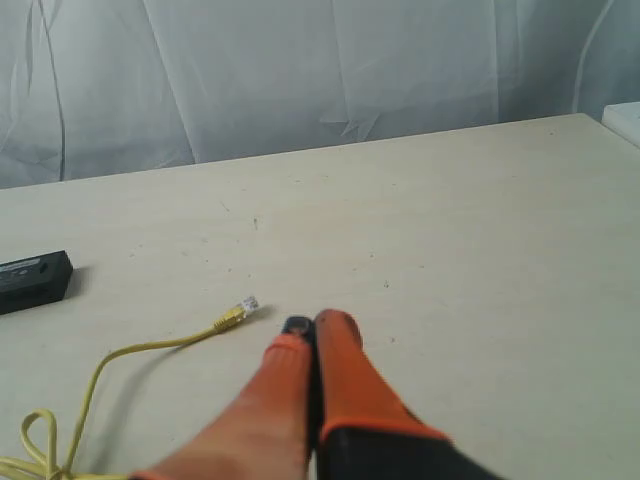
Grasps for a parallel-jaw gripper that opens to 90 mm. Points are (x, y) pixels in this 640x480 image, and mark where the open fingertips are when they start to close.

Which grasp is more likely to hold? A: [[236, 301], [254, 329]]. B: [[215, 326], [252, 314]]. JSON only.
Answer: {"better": "A", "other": "too_narrow"}

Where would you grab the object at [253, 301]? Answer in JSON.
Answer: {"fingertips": [[225, 309], [243, 332]]}

